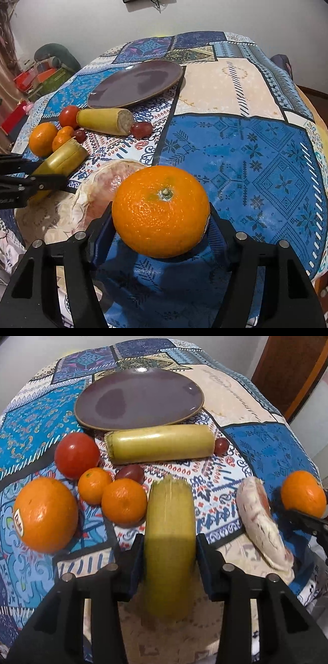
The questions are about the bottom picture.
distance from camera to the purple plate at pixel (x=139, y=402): 19 cm
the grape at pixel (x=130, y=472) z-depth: 13 cm
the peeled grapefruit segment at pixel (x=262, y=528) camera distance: 11 cm
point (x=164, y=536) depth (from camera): 10 cm
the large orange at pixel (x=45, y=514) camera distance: 9 cm
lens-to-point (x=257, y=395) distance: 27 cm
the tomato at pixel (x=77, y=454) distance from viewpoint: 12 cm
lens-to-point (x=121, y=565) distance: 8 cm
